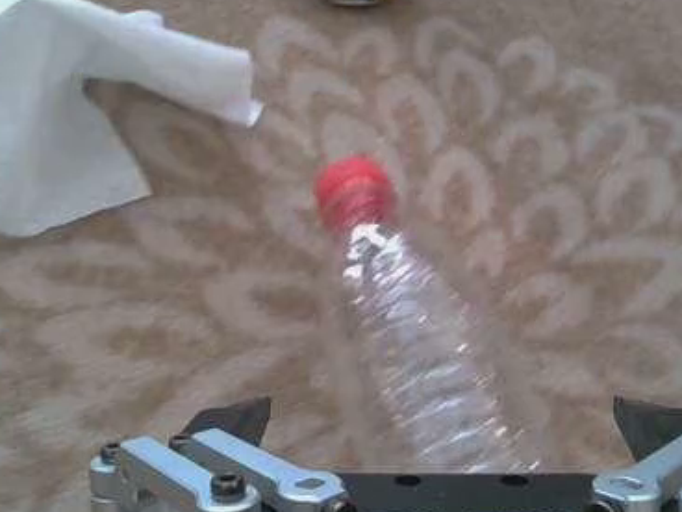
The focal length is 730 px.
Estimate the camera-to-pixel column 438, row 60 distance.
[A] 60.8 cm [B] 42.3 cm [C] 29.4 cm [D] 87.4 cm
B
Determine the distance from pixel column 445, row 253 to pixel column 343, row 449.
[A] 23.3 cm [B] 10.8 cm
B
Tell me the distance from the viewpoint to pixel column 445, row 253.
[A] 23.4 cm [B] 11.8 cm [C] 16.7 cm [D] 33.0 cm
D
